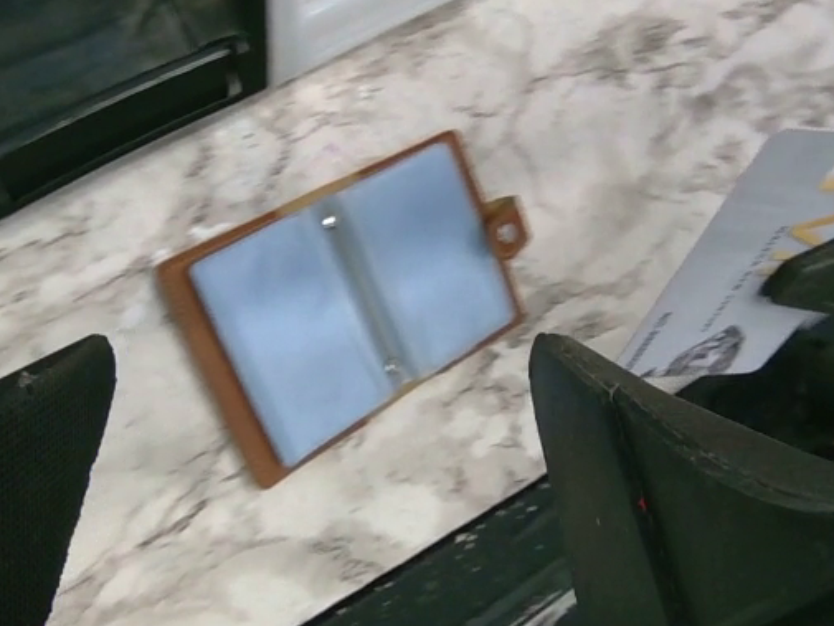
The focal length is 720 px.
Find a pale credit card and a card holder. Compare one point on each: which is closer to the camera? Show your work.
Pale credit card: at (829, 177), depth ≈ 16.2 cm
Card holder: at (337, 299), depth ≈ 31.4 cm
Compare the depths: 16.2 < 31.4
Closer to the camera: pale credit card
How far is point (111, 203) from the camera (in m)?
0.277
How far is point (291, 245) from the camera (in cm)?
30.4
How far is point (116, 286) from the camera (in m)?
0.278
